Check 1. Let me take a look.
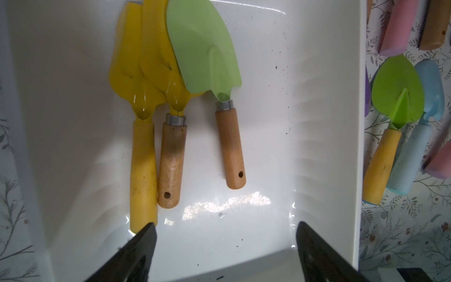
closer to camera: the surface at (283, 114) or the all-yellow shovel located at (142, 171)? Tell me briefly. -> The all-yellow shovel located at (142, 171) is closer.
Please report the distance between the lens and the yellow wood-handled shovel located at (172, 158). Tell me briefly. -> 142 mm.
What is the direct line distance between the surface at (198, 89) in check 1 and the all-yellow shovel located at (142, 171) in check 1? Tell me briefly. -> Close to 83 mm.
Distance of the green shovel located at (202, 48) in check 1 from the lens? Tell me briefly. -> Around 143 mm.
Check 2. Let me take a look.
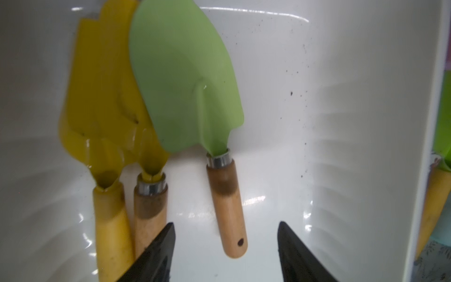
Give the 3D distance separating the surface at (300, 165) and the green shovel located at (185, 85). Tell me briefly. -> That's roughly 123 mm.
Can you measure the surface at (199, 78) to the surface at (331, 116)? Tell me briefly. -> Just about 111 mm.
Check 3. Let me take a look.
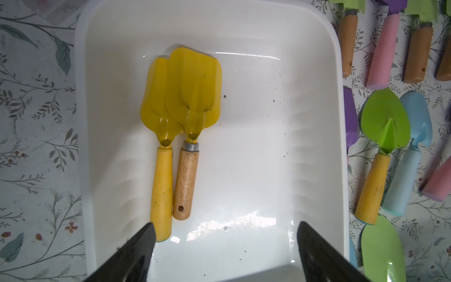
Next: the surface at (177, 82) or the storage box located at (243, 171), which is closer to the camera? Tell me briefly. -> It looks like the surface at (177, 82) is nearer.
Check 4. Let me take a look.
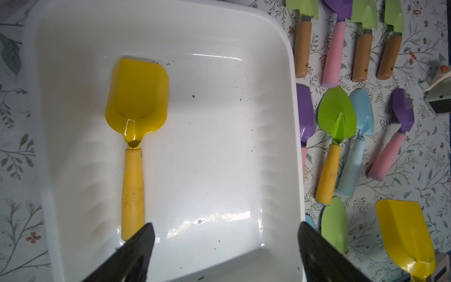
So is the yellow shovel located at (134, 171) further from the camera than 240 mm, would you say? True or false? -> false
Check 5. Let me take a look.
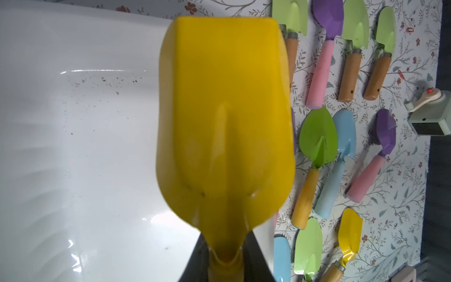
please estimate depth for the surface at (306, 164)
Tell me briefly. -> The depth is 293 mm.
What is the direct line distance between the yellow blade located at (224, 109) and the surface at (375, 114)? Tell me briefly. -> Straight line: 439 mm.
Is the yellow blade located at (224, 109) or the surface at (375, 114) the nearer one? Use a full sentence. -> The yellow blade located at (224, 109) is closer to the camera.
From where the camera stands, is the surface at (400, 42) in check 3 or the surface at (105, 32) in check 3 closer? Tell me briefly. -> Going with the surface at (105, 32) in check 3.
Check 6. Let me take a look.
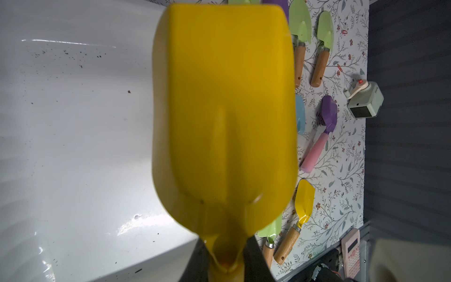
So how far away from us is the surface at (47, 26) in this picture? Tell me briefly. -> It's about 174 mm away.
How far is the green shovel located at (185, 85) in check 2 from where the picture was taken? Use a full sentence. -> The green shovel located at (185, 85) in check 2 sits about 100 mm away.
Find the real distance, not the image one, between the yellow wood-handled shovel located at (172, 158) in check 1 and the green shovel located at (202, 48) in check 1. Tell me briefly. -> About 97 mm.
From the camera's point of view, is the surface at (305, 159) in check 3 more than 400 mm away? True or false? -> false
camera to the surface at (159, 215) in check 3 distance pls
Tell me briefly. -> Close to 172 mm.
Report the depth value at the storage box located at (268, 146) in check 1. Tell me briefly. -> Roughly 195 mm.
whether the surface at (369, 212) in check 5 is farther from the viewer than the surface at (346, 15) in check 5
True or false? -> true
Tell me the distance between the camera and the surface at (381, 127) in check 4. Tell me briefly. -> Roughly 344 mm from the viewpoint.
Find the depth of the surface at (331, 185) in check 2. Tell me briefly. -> It's about 142 mm away.
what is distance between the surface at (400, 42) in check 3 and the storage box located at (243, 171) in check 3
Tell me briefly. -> That's roughly 341 mm.
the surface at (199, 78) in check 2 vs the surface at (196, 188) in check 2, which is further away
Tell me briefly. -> It would be the surface at (196, 188) in check 2.
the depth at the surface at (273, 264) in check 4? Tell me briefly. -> It's 235 mm away.
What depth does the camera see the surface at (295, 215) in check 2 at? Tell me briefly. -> It's about 160 mm away.
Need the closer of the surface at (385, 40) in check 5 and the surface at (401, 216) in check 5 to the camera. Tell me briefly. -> The closer one is the surface at (385, 40) in check 5.
